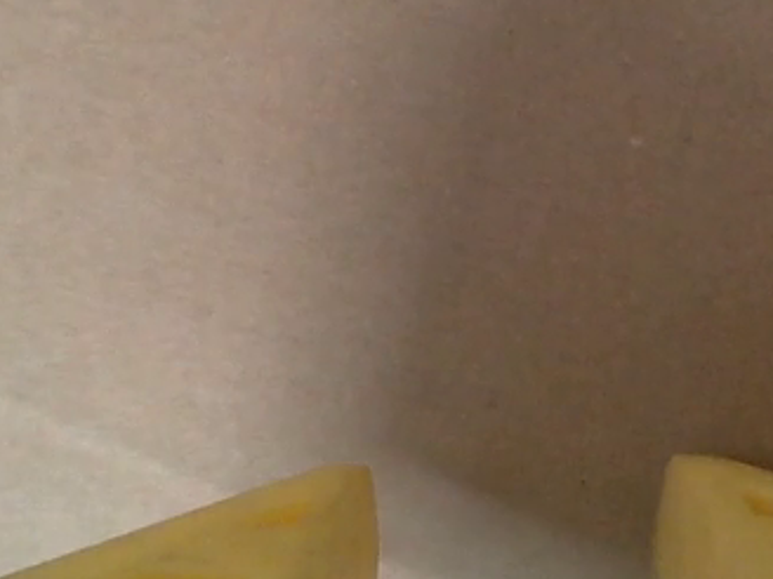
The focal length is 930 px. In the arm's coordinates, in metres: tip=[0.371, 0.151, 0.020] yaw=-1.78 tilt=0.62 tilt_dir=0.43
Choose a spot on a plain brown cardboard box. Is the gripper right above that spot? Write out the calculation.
Plain brown cardboard box: at (529, 48)
Going straight down, the gripper lands at: (548, 492)
Offset right in the picture: about 0.000 m
Offset up in the picture: about 0.048 m
Picture right, in the arm's axes = (cos(yaw), sin(yaw)) = (cos(-1.78), sin(-1.78)) = (-0.208, -0.978)
Picture up, in the arm's axes = (-sin(yaw), cos(yaw)) = (0.978, -0.208)
Move = offset right * picture right + offset up * picture up = 0.000 * (-0.208, -0.978) + 0.048 * (0.978, -0.208) = (0.047, -0.010) m
Target = tip + move = (0.371, 0.151) + (0.047, -0.010) = (0.418, 0.141) m
Length of the move = sqrt(0.047^2 + (-0.010)^2) = 0.048 m
Lined up (within 0.02 m)? 0.048 >= 0.02, so no
